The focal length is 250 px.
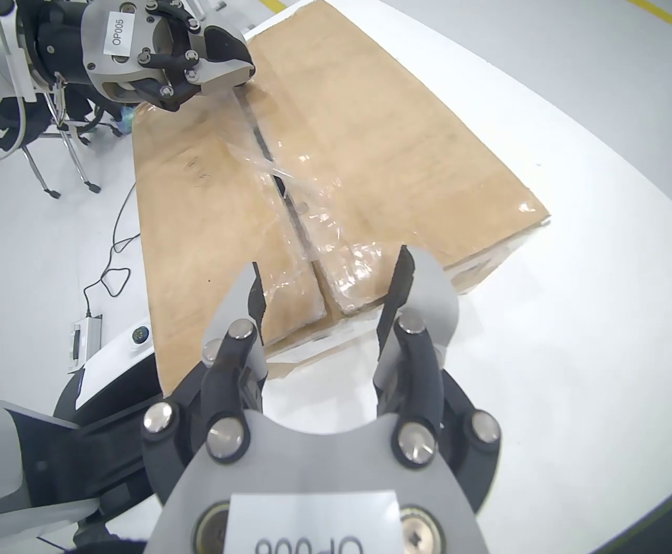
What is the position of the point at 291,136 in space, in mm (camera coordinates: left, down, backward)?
(23, -98, -180)

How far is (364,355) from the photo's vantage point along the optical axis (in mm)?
280

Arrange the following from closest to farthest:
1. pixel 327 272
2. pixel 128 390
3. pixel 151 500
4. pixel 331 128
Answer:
1. pixel 327 272
2. pixel 331 128
3. pixel 151 500
4. pixel 128 390

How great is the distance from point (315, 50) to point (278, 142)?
4.07 inches

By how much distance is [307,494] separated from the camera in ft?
0.170

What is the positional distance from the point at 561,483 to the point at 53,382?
1855 mm

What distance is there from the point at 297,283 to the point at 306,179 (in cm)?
7.0

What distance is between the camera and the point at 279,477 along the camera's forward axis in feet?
0.178

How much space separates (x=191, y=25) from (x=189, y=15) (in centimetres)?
1.3

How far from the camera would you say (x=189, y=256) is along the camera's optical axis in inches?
6.70

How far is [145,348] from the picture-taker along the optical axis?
67.3 centimetres

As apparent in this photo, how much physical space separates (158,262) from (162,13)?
19.2 centimetres

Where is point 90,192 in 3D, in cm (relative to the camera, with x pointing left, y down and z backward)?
(149.8, -52.0, -156.4)

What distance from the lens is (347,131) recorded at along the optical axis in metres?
0.166

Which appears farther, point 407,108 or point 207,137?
point 207,137

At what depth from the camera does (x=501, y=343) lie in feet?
0.804

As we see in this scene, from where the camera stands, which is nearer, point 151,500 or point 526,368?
point 526,368

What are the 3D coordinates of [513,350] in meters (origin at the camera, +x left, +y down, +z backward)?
(-0.191, 0.078, -0.240)

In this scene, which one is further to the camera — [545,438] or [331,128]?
[545,438]

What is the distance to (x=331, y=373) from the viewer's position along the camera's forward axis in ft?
0.935

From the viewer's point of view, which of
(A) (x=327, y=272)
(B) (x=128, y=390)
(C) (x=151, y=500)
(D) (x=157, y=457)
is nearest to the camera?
(D) (x=157, y=457)

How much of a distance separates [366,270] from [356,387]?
18.7cm

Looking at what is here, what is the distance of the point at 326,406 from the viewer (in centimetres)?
27.5
